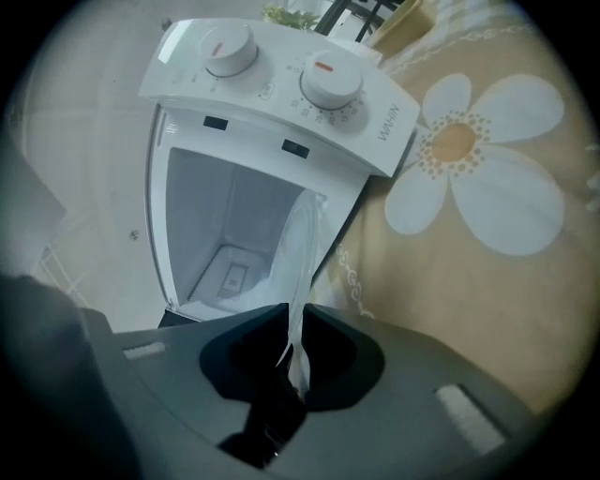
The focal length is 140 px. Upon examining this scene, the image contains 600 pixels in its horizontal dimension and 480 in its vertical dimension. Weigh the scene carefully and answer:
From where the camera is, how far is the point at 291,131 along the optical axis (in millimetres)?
103

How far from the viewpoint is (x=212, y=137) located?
0.334 ft

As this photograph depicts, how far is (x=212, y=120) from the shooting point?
94 millimetres

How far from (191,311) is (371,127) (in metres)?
0.374

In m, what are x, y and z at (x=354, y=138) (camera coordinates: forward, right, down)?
(0.088, 0.042, -0.072)

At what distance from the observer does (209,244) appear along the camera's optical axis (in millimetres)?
341

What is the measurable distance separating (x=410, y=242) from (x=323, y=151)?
0.105 m

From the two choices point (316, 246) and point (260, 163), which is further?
point (316, 246)

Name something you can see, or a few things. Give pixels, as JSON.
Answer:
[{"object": "plate", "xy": [302, 253]}]

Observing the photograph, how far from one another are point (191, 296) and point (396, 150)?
1.266 feet

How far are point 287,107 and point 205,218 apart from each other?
27.4cm

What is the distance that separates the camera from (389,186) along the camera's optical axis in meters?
0.125

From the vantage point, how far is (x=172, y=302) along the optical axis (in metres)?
0.203

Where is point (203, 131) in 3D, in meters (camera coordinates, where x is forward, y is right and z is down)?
(0.098, -0.087, -0.096)

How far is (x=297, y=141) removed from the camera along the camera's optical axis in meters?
0.111

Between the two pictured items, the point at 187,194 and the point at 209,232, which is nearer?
the point at 187,194

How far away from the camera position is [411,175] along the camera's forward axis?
0.101 metres

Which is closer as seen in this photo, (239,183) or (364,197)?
(364,197)
